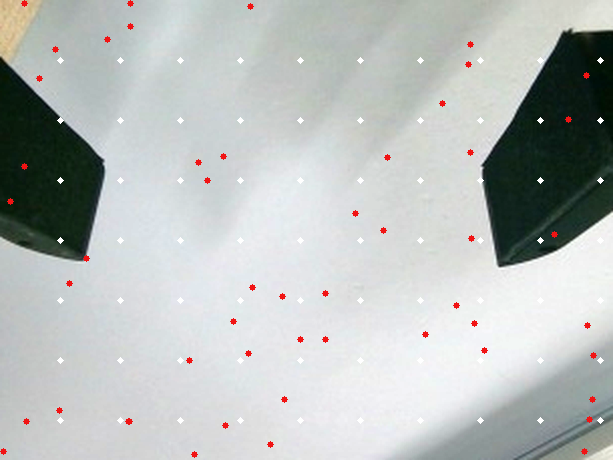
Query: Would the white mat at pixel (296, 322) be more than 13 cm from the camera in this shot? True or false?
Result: true
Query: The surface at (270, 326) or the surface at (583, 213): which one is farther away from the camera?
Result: surface at (270, 326)
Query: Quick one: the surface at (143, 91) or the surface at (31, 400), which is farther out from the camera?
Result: surface at (31, 400)
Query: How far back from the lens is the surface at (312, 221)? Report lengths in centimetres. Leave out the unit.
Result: 15.4
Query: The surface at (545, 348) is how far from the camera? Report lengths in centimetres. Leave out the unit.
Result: 18.0
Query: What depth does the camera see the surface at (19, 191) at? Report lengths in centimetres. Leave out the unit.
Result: 7.6
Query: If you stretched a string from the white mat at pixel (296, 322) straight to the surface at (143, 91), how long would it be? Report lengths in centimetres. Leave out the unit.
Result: 10.2
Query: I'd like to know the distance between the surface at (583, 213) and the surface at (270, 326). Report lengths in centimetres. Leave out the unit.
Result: 13.1
